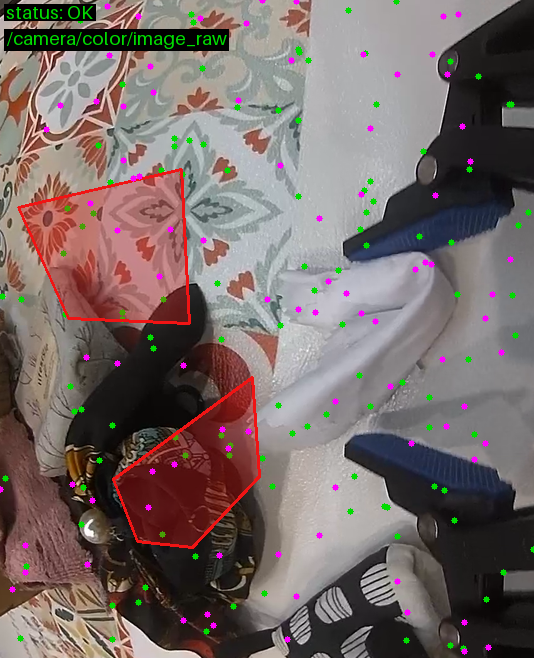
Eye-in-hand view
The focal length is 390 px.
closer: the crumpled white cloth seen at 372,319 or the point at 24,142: the crumpled white cloth seen at 372,319
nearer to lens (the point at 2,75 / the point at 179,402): the point at 179,402
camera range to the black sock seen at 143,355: 141 mm
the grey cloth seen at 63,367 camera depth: 152 mm
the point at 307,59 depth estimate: 128 mm
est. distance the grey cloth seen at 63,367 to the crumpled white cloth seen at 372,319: 128 mm
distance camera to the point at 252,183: 143 mm
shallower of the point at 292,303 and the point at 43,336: the point at 292,303
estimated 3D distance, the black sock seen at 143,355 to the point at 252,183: 78 mm
